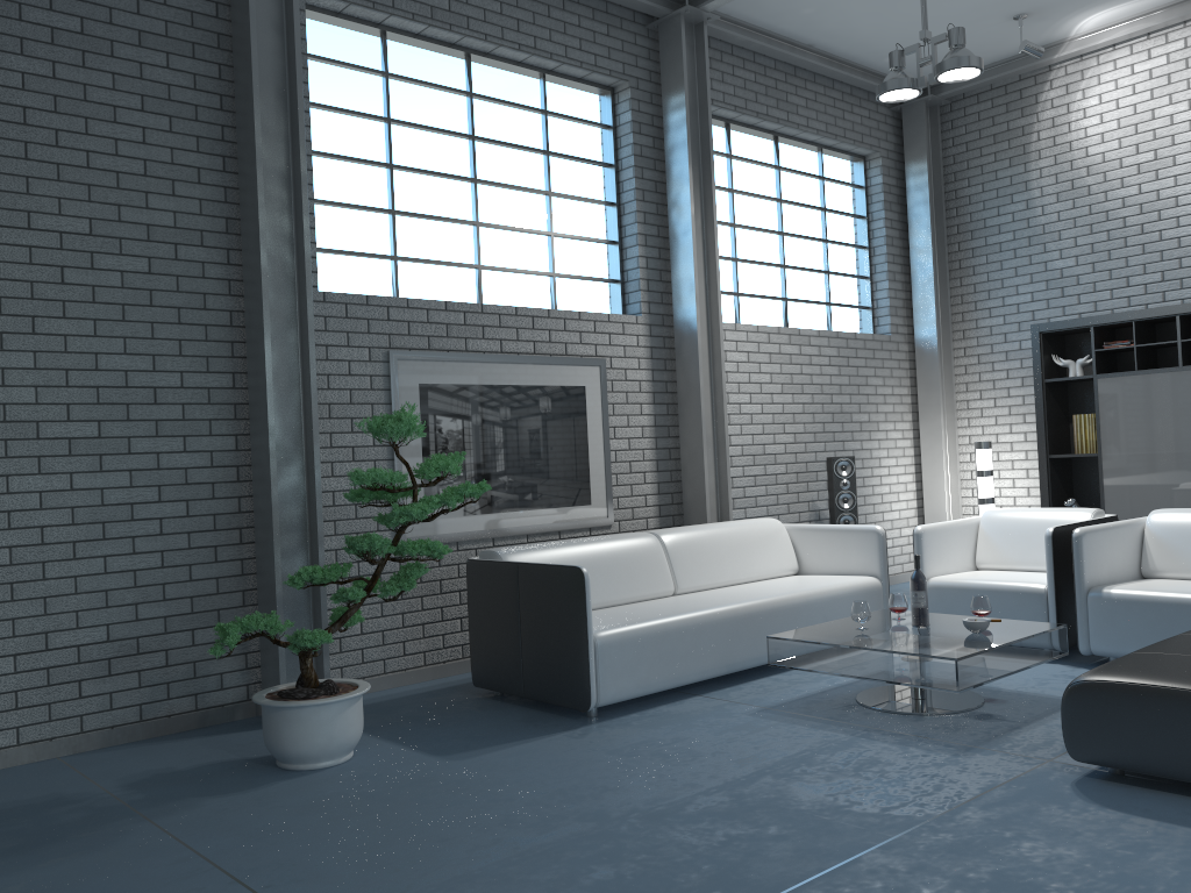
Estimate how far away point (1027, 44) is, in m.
6.99
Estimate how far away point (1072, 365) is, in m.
7.24
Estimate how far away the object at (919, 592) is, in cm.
451.7
